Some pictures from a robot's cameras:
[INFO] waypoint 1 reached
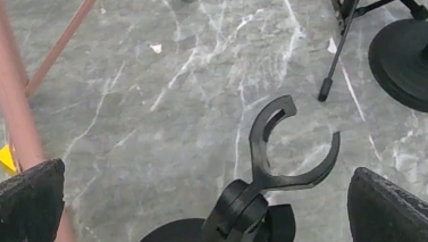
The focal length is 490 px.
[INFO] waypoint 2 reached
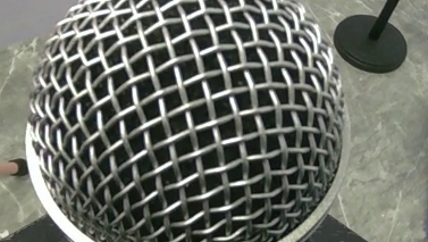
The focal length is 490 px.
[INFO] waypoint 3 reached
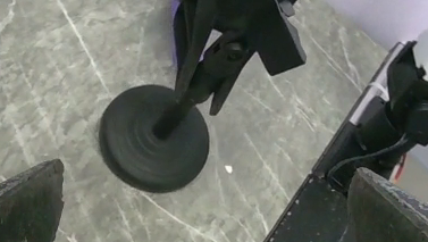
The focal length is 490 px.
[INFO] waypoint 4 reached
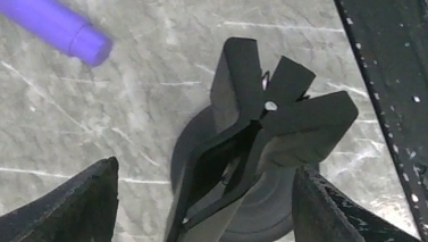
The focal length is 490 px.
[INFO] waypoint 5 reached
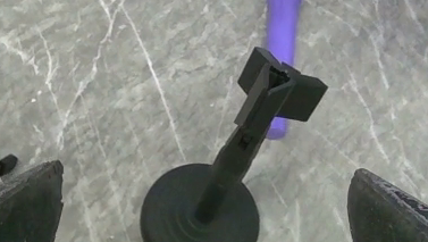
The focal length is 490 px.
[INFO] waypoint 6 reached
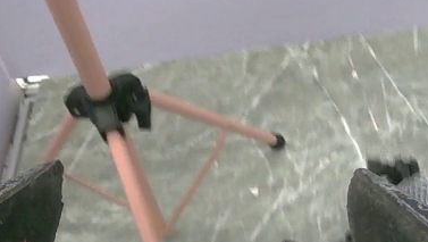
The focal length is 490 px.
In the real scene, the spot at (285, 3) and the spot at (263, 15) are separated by 3.8 centimeters, point to point.
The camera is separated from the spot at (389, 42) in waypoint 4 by 37.3 centimeters.
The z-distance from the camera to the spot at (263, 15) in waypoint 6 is 76.7 centimeters.
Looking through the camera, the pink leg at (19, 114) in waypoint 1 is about 23.9 centimeters away.
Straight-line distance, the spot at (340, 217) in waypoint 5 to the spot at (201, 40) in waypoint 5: 24.8 centimeters.
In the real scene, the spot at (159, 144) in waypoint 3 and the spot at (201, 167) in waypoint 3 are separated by 4.8 centimeters, point to point.
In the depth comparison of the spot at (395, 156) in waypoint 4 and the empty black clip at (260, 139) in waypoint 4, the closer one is the empty black clip at (260, 139) in waypoint 4.
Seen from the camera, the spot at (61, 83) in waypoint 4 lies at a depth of 38.8 centimeters.
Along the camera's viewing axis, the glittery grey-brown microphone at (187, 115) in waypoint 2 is 7.0 centimeters out.
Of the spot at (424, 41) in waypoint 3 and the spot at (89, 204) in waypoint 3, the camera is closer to the spot at (89, 204) in waypoint 3.
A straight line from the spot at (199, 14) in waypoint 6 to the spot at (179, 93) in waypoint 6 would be 12.7 centimeters long.
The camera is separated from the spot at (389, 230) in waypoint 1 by 11.2 centimeters.
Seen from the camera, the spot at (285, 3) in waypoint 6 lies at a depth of 75.5 centimeters.
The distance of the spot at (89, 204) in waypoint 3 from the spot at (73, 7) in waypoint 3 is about 25.2 centimeters.
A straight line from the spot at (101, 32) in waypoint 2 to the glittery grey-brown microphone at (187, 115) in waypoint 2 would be 1.9 centimeters long.
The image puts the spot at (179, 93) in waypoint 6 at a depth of 76.1 centimeters.
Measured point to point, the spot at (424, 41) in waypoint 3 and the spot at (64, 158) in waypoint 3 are 38.3 centimeters apart.
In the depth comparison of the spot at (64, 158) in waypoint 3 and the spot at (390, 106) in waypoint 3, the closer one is the spot at (64, 158) in waypoint 3.
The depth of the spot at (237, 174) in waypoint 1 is 41.3 centimeters.
